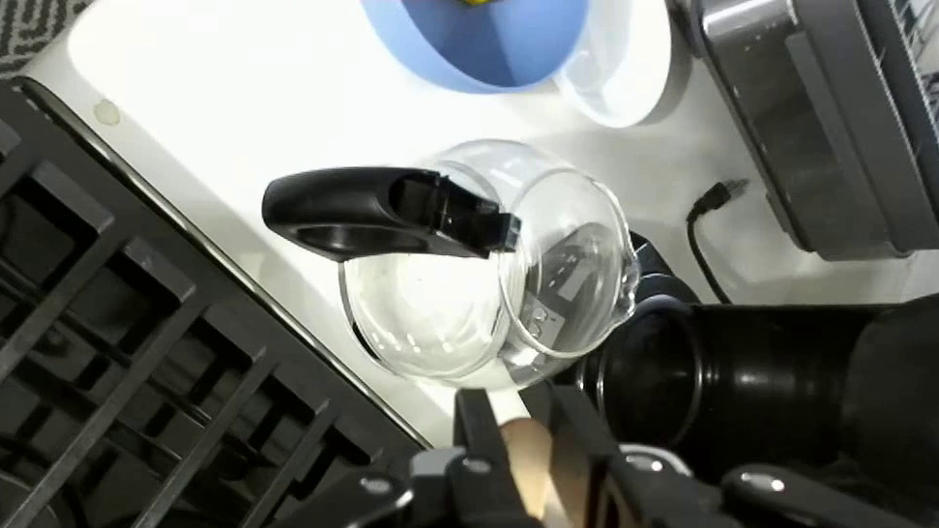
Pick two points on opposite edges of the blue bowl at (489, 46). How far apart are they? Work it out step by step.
True size ~ 12.1 cm
Edge pixels: (387, 46), (574, 46)
Size in pixels = 574 - 387 = 187 px
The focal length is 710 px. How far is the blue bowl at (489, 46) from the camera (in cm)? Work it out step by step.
Distance = focal length * true size / size in pixels = 710 * 12.1 / 187 = 45.9 cm
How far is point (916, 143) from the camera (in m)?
0.56
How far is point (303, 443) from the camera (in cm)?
40.4
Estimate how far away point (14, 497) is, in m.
0.36
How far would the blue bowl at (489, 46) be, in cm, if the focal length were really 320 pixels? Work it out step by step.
Distance = focal length * true size / size in pixels = 320 * 12.1 / 187 = 20.7 cm
